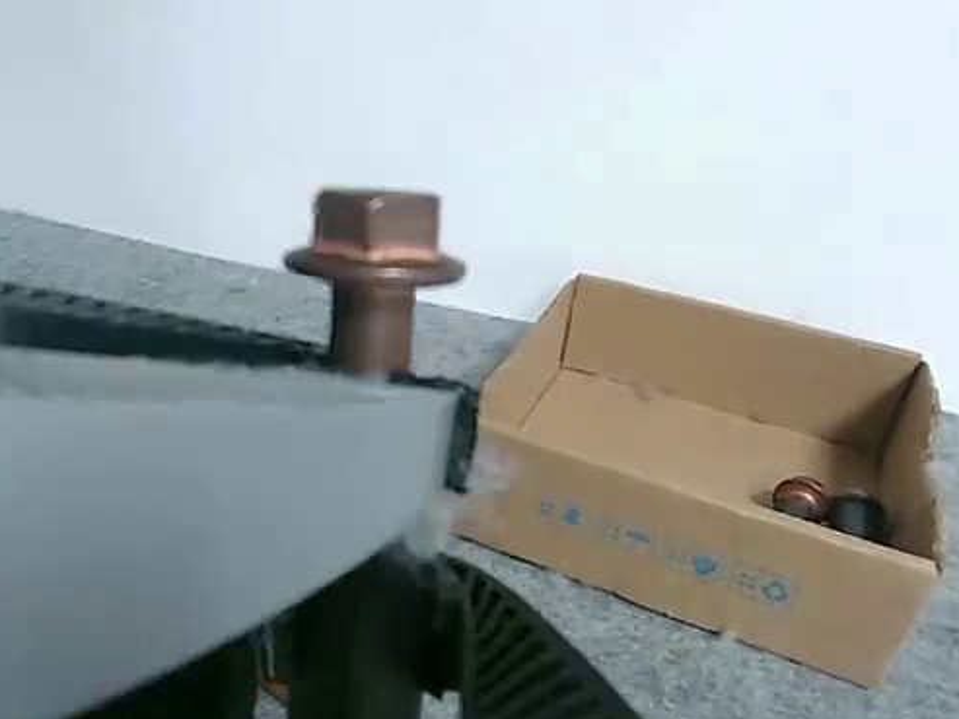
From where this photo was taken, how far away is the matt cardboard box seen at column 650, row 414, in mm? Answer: Around 414mm.
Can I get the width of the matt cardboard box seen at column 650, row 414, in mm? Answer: About 158mm, judging by the image.
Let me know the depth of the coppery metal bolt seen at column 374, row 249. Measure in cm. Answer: The coppery metal bolt seen at column 374, row 249 sits about 10.4cm away.
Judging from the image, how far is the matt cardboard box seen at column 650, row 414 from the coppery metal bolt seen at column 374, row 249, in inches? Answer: About 13.1in apart.
